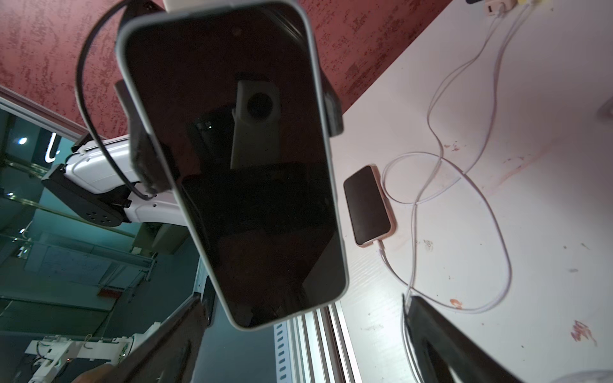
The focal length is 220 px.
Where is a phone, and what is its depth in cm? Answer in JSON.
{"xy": [373, 224], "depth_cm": 37.1}
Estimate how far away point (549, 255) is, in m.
0.217
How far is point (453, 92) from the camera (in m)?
0.378
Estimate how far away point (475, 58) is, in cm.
37.5
